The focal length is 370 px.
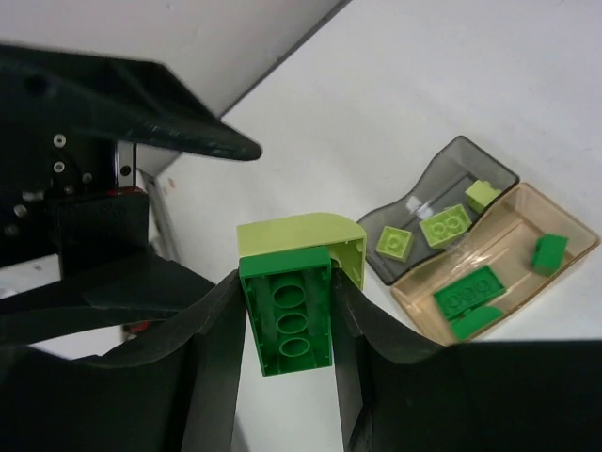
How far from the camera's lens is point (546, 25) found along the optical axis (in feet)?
1.469

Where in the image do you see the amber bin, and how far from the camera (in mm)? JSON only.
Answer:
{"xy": [508, 240], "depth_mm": 381}

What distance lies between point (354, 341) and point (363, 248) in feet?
0.218

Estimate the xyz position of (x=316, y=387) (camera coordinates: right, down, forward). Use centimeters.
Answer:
(1.6, 18.1, 42.2)

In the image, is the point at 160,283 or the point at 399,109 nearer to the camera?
the point at 160,283

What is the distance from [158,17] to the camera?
0.607 metres

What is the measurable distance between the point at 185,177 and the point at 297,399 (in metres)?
0.441

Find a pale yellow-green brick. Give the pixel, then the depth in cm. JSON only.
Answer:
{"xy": [301, 240], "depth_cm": 13.8}

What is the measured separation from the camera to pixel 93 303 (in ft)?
0.562

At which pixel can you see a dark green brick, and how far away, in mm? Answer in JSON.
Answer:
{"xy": [287, 325], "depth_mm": 146}

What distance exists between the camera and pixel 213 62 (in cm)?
70.3

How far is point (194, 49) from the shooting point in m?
0.669

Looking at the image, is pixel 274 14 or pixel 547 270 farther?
pixel 274 14

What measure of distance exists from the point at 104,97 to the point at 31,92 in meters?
0.023

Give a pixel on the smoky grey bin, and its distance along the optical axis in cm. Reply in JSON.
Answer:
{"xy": [434, 186], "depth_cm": 42.6}

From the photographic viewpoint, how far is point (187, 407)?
67mm

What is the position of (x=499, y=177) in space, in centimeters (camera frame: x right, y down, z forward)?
(19.3, -5.0, 36.2)

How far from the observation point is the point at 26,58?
14.0 cm

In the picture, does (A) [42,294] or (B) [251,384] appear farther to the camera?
(B) [251,384]

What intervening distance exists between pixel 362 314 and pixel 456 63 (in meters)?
0.500

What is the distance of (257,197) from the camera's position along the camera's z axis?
0.577 metres
